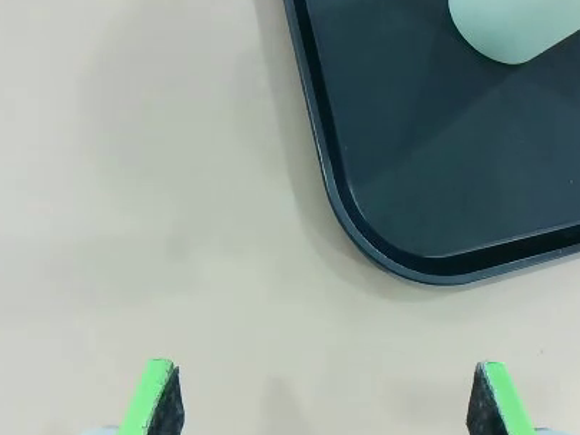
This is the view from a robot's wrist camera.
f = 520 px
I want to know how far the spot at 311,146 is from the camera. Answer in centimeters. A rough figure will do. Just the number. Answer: 26
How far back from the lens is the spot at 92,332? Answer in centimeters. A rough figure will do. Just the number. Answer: 23
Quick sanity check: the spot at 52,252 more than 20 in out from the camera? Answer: Nope
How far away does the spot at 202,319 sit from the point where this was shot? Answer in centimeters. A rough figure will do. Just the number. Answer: 24
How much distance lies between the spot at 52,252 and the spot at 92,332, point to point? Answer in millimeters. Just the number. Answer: 43
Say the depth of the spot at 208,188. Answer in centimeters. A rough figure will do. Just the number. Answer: 25
